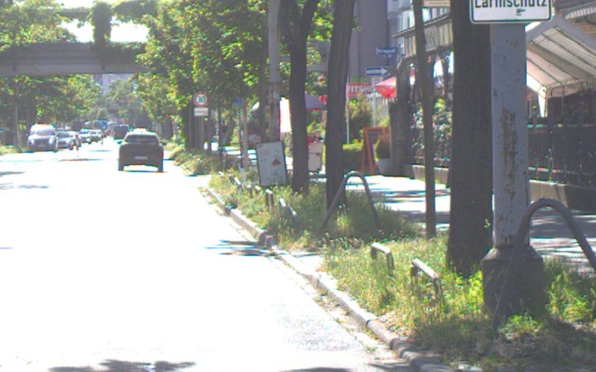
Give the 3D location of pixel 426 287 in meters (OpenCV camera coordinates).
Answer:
(1.09, 0.86, 21.74)

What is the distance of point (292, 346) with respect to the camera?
61.1 ft

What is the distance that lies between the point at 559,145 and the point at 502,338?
27259mm

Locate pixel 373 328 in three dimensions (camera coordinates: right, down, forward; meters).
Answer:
(0.61, 1.15, 20.66)

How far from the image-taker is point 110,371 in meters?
16.5

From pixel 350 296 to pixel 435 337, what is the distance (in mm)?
5625

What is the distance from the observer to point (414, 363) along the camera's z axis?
681 inches

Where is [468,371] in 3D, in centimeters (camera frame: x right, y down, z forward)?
(108, 117, 1620)

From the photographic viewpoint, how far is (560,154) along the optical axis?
1742 inches

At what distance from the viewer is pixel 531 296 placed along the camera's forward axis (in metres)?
18.2

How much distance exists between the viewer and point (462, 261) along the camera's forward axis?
75.4ft

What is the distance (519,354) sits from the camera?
54.8ft

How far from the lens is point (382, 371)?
16.4 meters

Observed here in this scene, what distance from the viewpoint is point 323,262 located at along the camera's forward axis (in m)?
30.0
